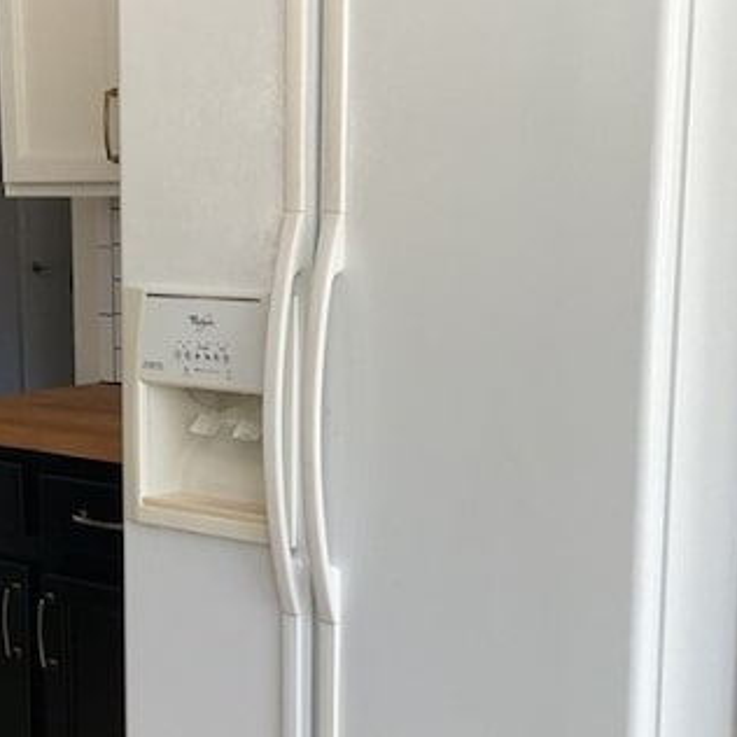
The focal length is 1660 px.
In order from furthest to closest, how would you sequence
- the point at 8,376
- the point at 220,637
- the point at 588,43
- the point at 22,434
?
1. the point at 8,376
2. the point at 22,434
3. the point at 220,637
4. the point at 588,43

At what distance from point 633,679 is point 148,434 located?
86 centimetres

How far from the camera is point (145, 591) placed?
8.37 ft

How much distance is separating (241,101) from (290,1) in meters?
0.16

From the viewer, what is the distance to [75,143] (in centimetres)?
338

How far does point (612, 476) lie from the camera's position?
208 centimetres

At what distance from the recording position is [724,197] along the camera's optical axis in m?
2.15

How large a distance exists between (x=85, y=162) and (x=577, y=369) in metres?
1.57

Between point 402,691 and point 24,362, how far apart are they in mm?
4391

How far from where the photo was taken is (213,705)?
249 centimetres

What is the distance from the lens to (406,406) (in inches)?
88.2

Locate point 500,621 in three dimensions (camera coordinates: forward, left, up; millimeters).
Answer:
(2192, -173, -333)

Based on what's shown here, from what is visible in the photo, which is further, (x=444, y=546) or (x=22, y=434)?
(x=22, y=434)

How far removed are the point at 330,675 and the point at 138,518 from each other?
41cm

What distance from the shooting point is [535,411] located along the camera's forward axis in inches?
84.1

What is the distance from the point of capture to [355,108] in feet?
7.38

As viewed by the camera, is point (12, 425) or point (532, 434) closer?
point (532, 434)

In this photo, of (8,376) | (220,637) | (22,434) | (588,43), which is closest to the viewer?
(588,43)

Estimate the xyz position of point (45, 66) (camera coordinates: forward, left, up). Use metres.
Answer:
(3.40, 0.66, 0.62)

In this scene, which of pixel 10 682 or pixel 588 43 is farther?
pixel 10 682

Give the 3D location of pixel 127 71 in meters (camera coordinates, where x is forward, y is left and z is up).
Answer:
(2.49, 0.36, 0.44)

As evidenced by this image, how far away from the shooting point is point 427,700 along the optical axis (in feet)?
7.42

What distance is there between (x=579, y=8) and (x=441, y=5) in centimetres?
19
